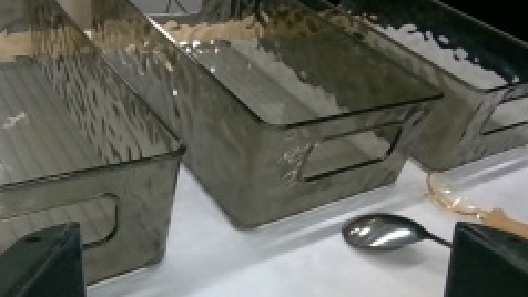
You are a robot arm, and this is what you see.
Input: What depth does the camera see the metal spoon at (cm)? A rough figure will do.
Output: The metal spoon lies at roughly 31 centimeters from the camera.
